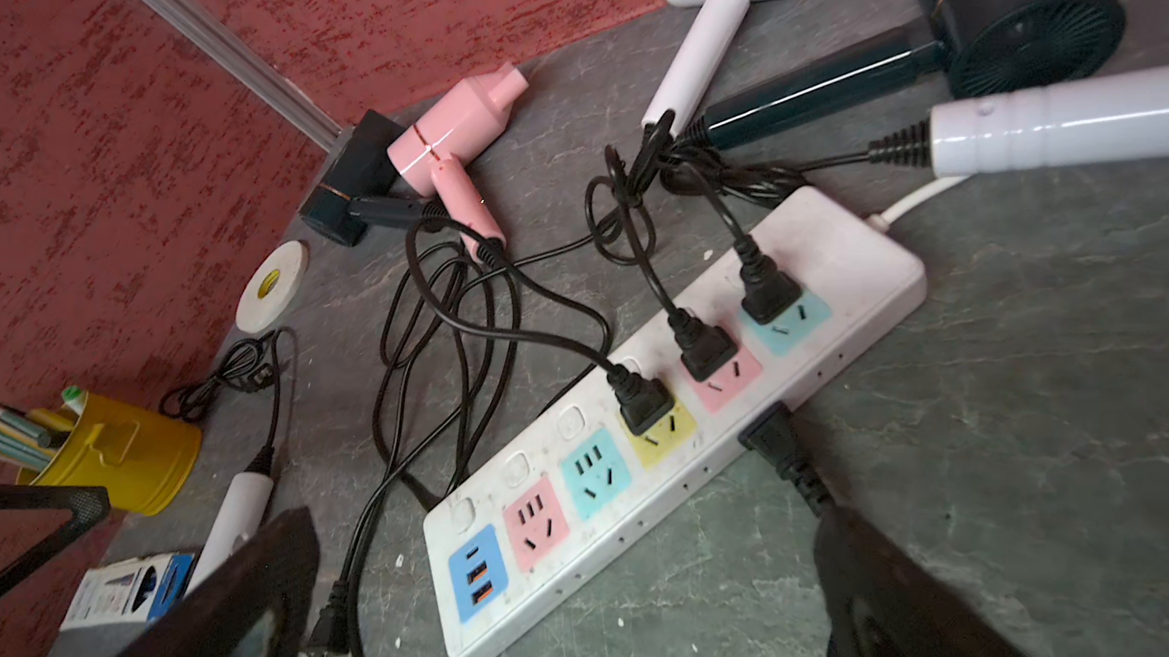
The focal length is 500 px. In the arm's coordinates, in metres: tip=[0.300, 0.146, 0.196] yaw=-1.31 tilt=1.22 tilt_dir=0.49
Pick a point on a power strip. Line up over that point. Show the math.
Power strip: pixel (577, 489)
Going straight down, the gripper lands at: (796, 631)
Error right in the image ≈ -0.090 m
Error up in the image ≈ 0.059 m
Image right, in the arm's axes = (cos(yaw), sin(yaw)) = (cos(-1.31), sin(-1.31)) = (0.258, -0.966)
Image up, in the arm's axes = (-sin(yaw), cos(yaw)) = (0.966, 0.258)
Move = error right * image right + error up * image up = -0.090 * (0.258, -0.966) + 0.059 * (0.966, 0.258) = (0.034, 0.102) m
Goal = tip + move = (0.300, 0.146) + (0.034, 0.102) = (0.334, 0.248) m
Length of the move = sqrt(0.034^2 + 0.102^2) = 0.108 m
Lined up before the move (within 0.02 m)? 0.108 >= 0.02, so no
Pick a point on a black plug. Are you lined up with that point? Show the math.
Black plug: pixel (646, 399)
Going straight down, the gripper lands at: (796, 631)
Error right in the image ≈ -0.039 m
Error up in the image ≈ 0.090 m
Image right, in the arm's axes = (cos(yaw), sin(yaw)) = (cos(-1.31), sin(-1.31)) = (0.258, -0.966)
Image up, in the arm's axes = (-sin(yaw), cos(yaw)) = (0.966, 0.258)
Move = error right * image right + error up * image up = -0.039 * (0.258, -0.966) + 0.090 * (0.966, 0.258) = (0.077, 0.061) m
Goal = tip + move = (0.300, 0.146) + (0.077, 0.061) = (0.377, 0.207) m
Length of the move = sqrt(0.077^2 + 0.061^2) = 0.098 m
Lined up (within 0.02 m)? 0.098 >= 0.02, so no
